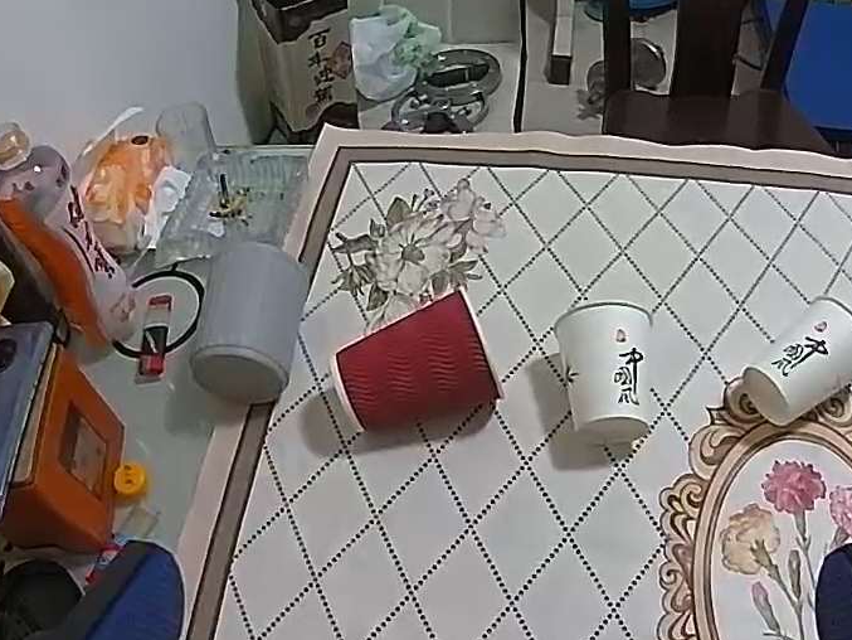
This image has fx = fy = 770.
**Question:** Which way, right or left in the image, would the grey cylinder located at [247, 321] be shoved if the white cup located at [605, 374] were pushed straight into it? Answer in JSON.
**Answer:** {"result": "left"}

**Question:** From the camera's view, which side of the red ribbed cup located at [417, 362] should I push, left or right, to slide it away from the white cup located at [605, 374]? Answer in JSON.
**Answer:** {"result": "right"}

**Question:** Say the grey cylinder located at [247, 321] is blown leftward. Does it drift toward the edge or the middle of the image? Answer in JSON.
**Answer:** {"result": "the edge"}

